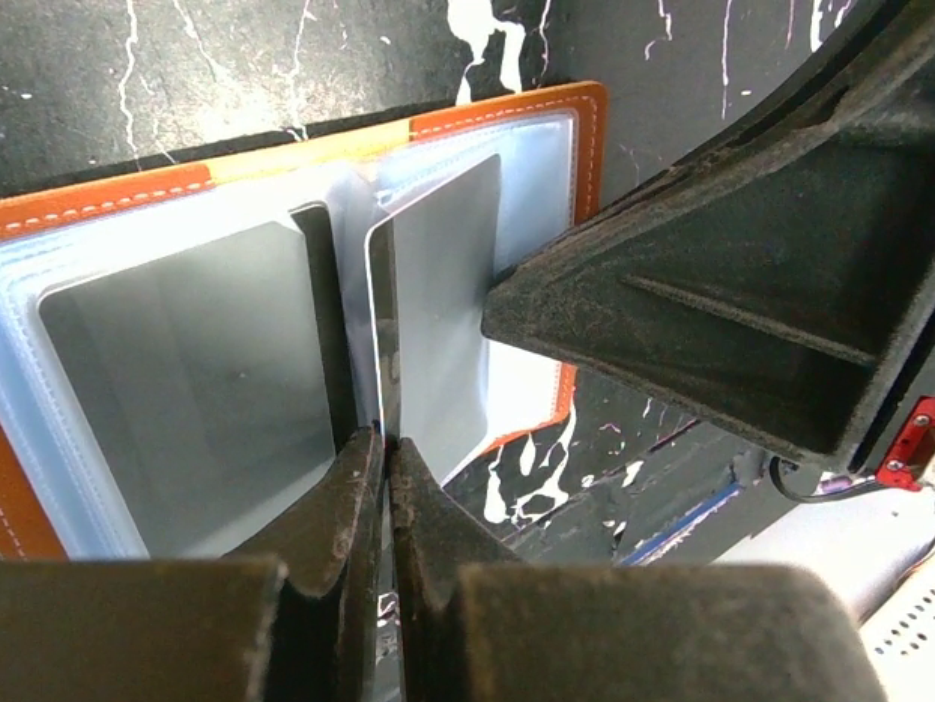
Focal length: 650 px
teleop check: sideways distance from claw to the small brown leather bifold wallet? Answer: It comes to 4.4 cm to the left.
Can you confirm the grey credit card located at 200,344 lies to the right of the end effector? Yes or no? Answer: No
